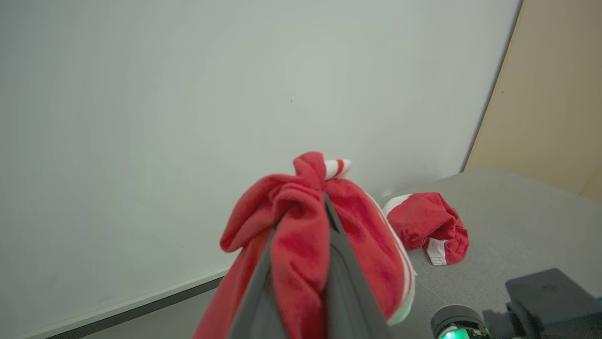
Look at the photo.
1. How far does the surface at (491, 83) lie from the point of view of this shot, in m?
1.356
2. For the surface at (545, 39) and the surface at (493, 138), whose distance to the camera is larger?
surface at (493, 138)
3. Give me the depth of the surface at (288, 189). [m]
0.083
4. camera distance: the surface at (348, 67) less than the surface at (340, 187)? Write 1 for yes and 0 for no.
0
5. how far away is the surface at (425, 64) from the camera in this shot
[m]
0.939
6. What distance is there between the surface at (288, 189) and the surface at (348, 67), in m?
0.761
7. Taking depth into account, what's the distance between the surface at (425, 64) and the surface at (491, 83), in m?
0.775
